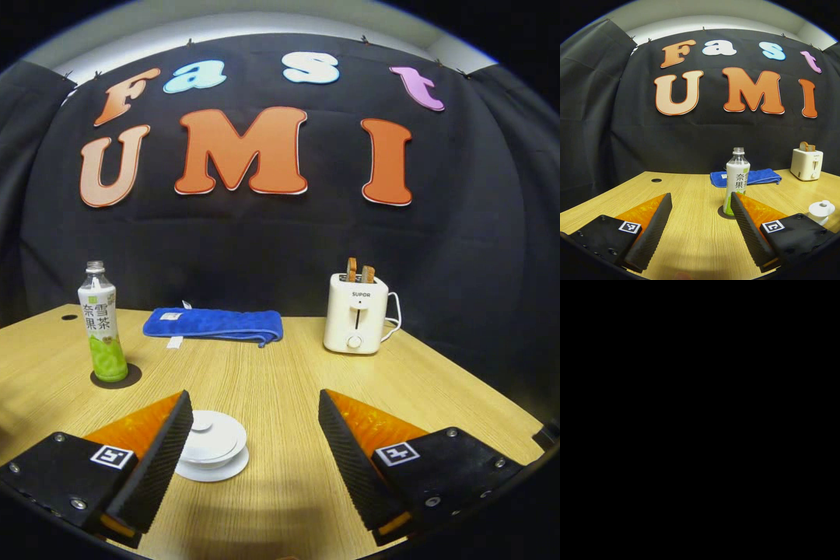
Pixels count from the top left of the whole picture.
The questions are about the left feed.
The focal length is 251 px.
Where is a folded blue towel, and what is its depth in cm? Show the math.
Position in the image: (215, 323)
Edges: (144, 325), (282, 329)
Size in the image = sqrt((282 - 144)^2 + (329 - 325)^2) = 138 px
Physical size: about 35.2 cm
Distance from the camera = focal length * physical size / size in the image = 251 * 35.2 / 138 = 64.0 cm
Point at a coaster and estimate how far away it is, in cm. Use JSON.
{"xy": [131, 378], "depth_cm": 36.2}
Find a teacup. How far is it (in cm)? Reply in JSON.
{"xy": [213, 446], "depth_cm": 17.2}
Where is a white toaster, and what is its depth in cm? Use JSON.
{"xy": [354, 313], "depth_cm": 48.0}
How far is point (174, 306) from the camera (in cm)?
78.5
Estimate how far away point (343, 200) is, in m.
0.654
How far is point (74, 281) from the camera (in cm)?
76.6
